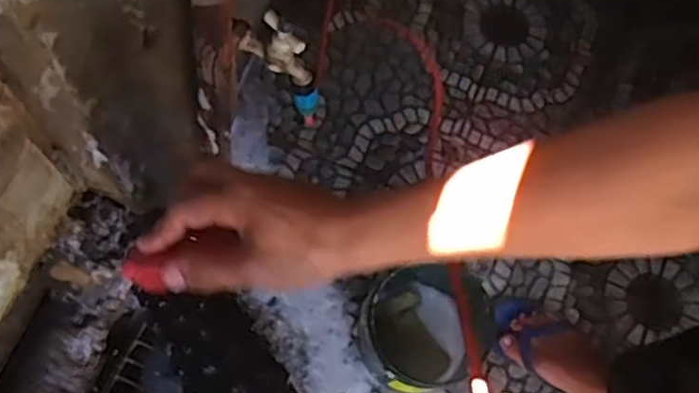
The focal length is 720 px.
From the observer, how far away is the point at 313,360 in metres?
1.14

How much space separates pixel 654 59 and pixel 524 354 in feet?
1.83

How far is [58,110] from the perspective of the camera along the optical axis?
26.82 inches

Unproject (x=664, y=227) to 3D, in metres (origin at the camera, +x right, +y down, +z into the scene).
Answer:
(0.170, 0.017, 0.403)

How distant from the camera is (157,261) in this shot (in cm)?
49.7

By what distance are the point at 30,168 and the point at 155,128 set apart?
6.43 inches

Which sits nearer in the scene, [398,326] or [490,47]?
[398,326]

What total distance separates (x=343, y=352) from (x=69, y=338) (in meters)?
0.42

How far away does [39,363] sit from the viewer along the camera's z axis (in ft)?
3.05

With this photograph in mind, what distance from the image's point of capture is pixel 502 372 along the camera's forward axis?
3.797ft

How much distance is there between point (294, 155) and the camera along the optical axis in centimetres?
124.5

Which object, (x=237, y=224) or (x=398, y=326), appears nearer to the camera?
(x=237, y=224)

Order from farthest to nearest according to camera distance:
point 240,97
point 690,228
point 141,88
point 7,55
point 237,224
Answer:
point 240,97 → point 141,88 → point 7,55 → point 237,224 → point 690,228

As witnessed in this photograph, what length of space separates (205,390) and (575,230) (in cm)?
24.3

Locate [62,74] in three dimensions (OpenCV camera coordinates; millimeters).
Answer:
(-238, -101, 583)

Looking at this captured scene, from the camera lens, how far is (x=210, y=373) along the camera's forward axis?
0.45 m

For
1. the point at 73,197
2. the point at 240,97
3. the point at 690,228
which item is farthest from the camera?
the point at 240,97

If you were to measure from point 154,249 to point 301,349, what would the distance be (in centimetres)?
68.4

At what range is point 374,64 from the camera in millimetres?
1321

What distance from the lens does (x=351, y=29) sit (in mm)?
1352

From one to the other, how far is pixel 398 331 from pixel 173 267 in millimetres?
626

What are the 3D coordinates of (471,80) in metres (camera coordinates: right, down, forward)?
(0.220, -0.210, 1.314)

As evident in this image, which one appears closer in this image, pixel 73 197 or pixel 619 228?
pixel 619 228
